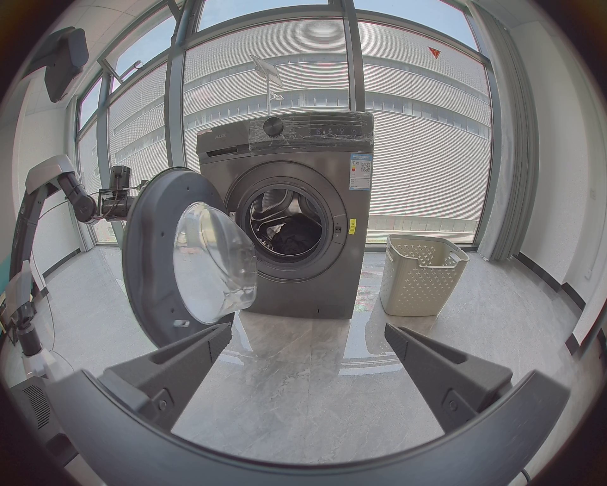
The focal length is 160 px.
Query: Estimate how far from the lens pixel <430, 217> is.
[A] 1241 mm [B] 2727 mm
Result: A
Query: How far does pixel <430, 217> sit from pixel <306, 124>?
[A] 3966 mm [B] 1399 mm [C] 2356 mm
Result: B
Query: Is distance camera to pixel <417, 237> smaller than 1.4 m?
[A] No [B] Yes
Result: B
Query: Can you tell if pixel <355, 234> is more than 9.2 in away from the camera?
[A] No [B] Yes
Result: B
